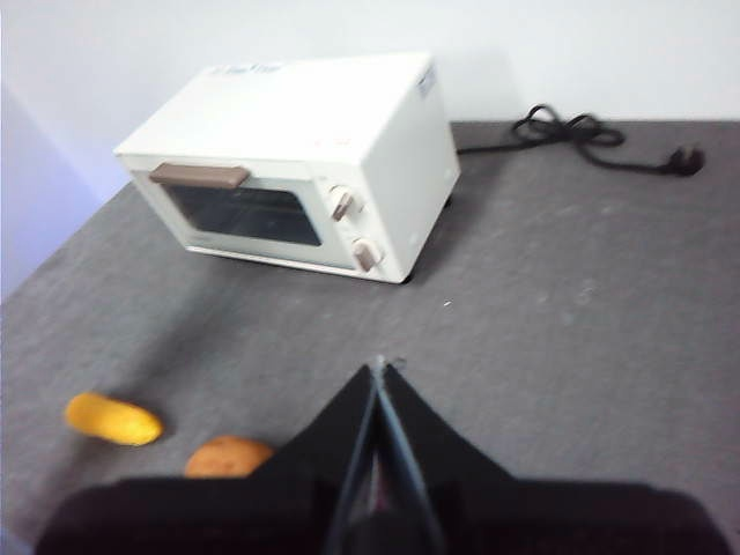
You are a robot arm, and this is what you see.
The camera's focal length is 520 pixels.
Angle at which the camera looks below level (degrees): 44
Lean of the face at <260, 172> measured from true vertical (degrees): 3
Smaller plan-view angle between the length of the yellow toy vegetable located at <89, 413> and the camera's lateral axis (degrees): 23
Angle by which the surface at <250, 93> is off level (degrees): 1
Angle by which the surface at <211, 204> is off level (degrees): 76
